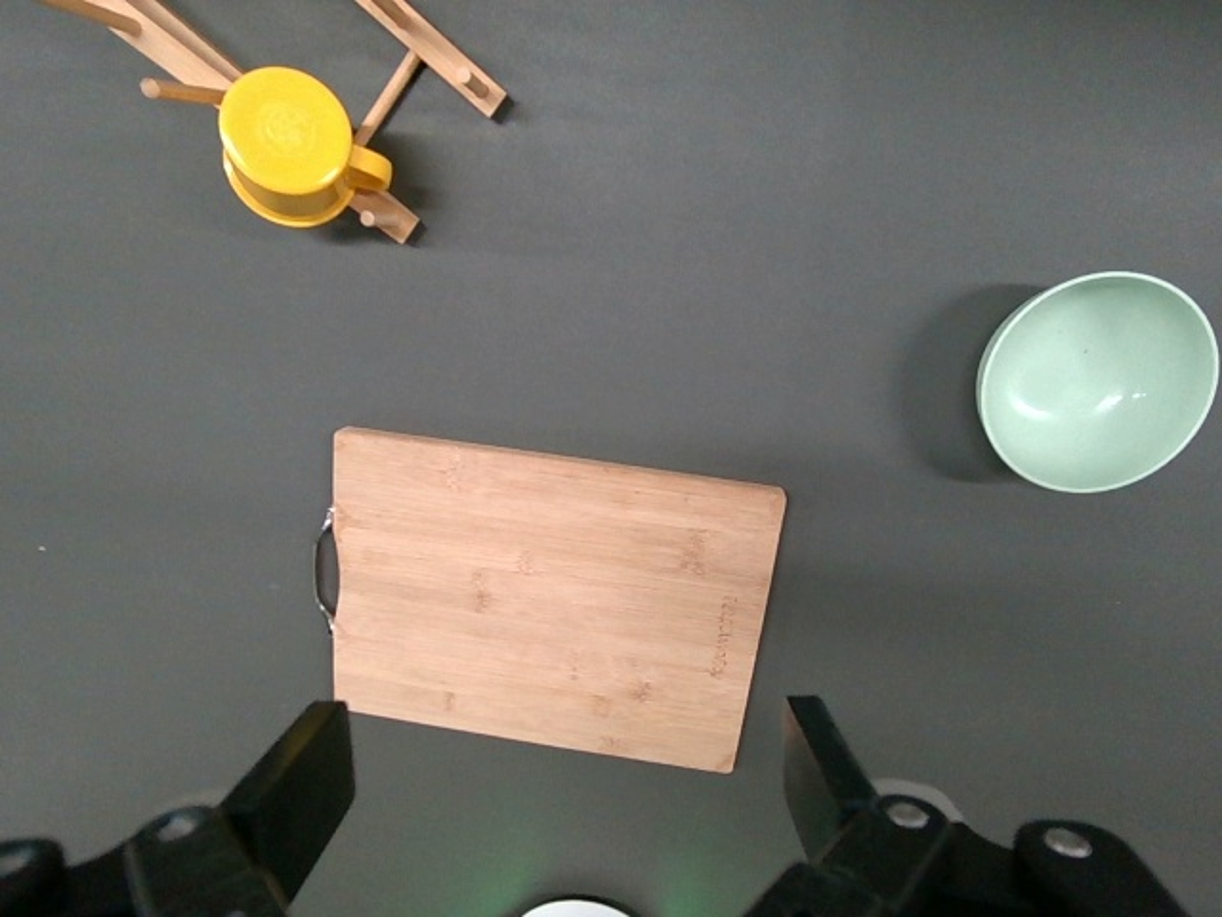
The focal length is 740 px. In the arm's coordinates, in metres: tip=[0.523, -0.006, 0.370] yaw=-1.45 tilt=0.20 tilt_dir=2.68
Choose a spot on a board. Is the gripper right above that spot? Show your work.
Board: at (554, 593)
Spot straight below the gripper: (659, 421)
Error right in the image ≈ -0.078 m
Error up in the image ≈ -0.130 m
Image right, in the arm's axes = (cos(yaw), sin(yaw)) = (cos(-1.45), sin(-1.45)) = (0.121, -0.993)
Image up, in the arm's axes = (-sin(yaw), cos(yaw)) = (0.993, 0.121)
Move = error right × image right + error up × image up = -0.078 × (0.121, -0.993) + (-0.130) × (0.993, 0.121) = (-0.139, 0.062) m
New position = tip + move = (0.523, -0.006) + (-0.139, 0.062) = (0.384, 0.056) m
Distance to move = √((-0.139)² + 0.062²) = 0.152 m
Lined up (within 0.02 m)? 0.152 ≥ 0.02, so no
